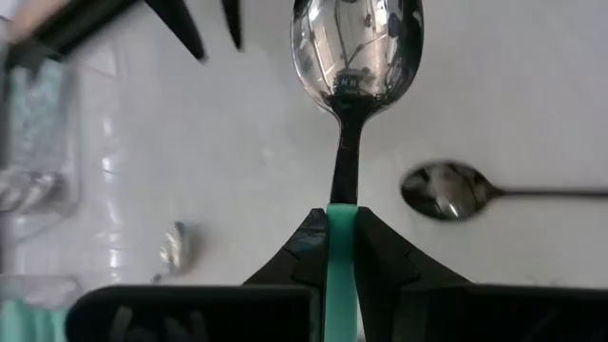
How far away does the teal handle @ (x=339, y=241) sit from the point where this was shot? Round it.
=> 3 in
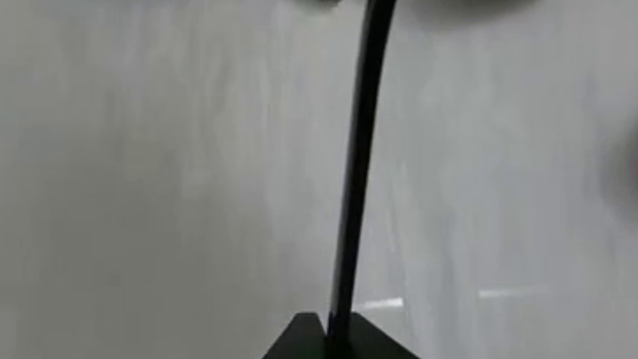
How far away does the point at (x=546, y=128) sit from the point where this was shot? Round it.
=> 7 in
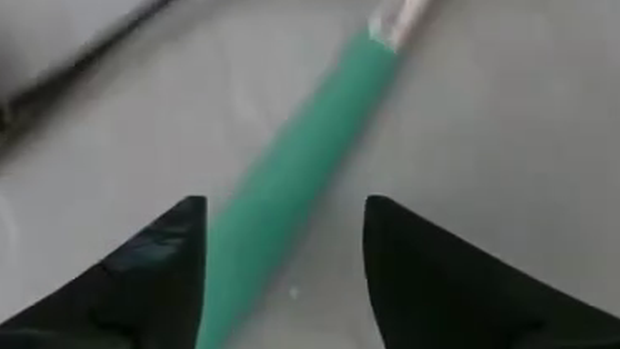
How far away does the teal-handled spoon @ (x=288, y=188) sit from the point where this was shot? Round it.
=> 5 in
